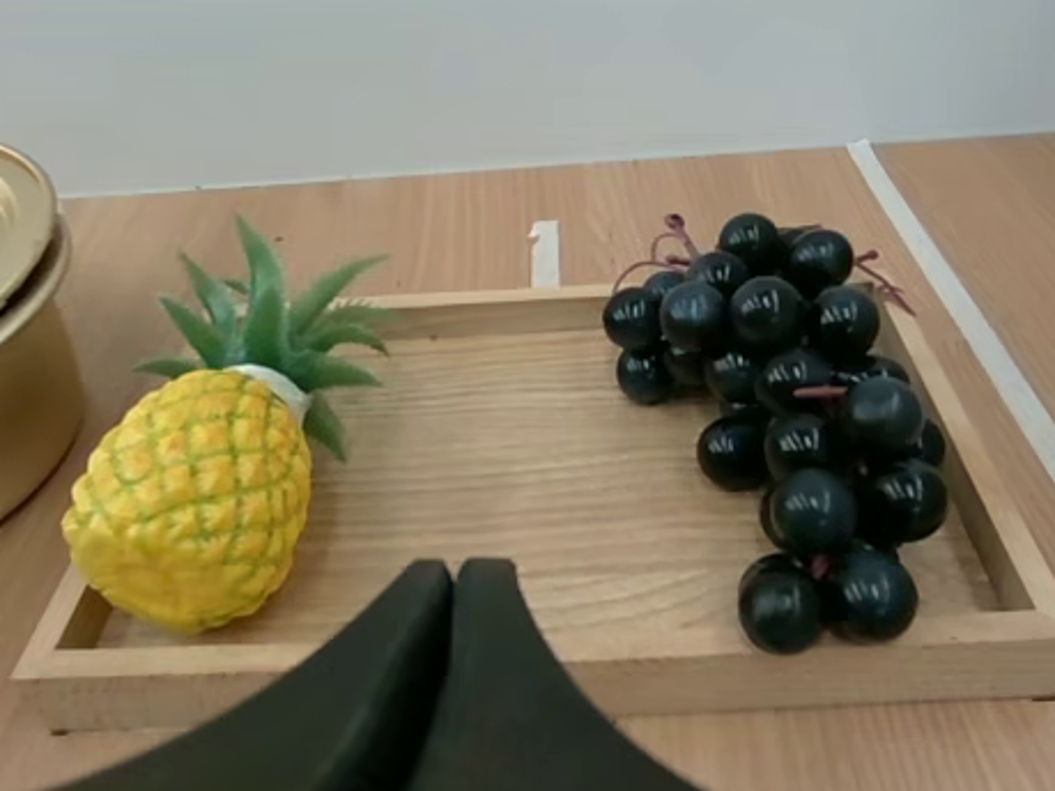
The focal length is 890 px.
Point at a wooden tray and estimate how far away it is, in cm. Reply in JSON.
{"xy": [499, 442], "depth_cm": 29.4}
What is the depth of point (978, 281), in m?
0.361
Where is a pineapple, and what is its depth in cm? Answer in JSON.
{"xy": [182, 523], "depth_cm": 20.9}
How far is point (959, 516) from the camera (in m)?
0.255
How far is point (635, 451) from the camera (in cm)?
28.7
